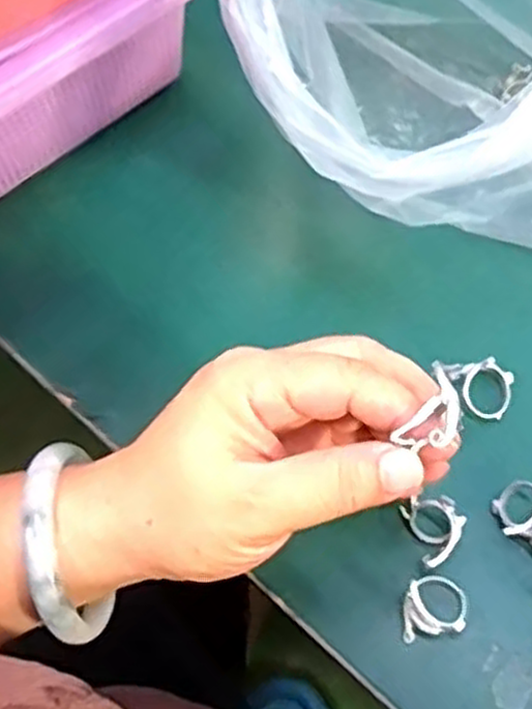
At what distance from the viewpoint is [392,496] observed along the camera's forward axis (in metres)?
0.246

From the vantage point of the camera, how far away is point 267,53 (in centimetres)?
30.9

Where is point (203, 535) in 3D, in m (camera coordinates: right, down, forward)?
(-0.018, 0.055, 0.247)

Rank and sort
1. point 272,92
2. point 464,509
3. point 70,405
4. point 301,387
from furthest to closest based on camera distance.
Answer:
point 70,405 > point 464,509 > point 272,92 > point 301,387

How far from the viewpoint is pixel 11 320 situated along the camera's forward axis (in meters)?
0.411

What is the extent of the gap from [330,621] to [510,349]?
0.500ft

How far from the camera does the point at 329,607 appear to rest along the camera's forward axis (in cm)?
33.6

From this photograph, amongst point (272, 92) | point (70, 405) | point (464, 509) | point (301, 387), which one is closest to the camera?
point (301, 387)

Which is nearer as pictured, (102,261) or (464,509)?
(464,509)

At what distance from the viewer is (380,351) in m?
0.270

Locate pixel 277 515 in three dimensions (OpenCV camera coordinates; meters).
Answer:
(0.005, 0.049, 0.245)

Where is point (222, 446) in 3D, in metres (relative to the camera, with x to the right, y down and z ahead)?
(-0.012, 0.028, 0.248)

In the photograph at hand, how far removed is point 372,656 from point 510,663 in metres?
0.057

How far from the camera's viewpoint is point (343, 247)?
407mm

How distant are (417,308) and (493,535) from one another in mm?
116

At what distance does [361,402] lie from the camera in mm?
246

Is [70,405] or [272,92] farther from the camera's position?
[70,405]

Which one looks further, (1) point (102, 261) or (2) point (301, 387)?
(1) point (102, 261)

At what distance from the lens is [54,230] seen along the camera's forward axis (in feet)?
1.436

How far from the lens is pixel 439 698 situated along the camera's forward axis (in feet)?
1.027

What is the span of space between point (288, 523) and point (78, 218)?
250 millimetres

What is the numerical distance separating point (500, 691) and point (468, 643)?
22mm

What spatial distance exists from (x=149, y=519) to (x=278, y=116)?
0.508ft
